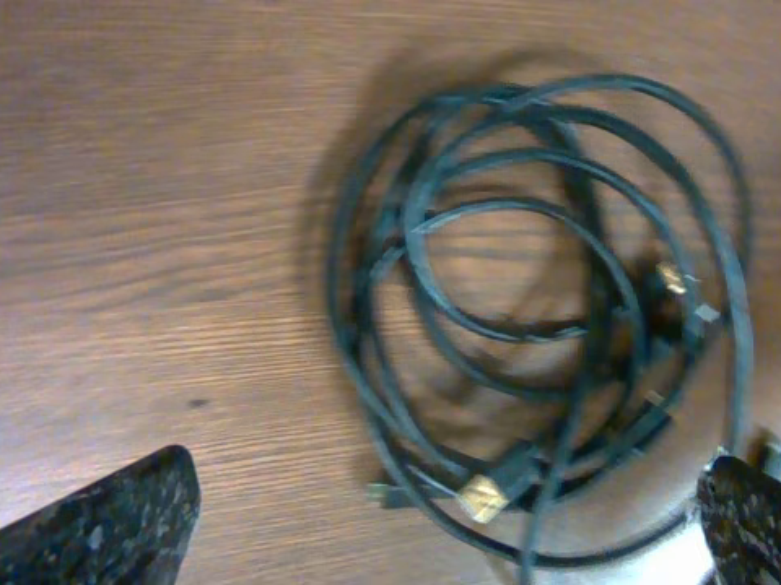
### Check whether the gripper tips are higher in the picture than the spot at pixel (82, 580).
Yes.

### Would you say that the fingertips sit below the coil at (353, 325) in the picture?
Yes.

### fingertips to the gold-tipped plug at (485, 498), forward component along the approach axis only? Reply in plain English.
8.3 cm more.

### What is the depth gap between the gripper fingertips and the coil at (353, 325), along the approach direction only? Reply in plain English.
Still 11.5 cm.

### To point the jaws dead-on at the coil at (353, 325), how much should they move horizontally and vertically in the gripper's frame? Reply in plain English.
Move the gripper 4.3 cm left and 3.3 cm down.

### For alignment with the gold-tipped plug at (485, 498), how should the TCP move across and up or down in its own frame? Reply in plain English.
Shift it 1.0 cm right and 9.5 cm down.

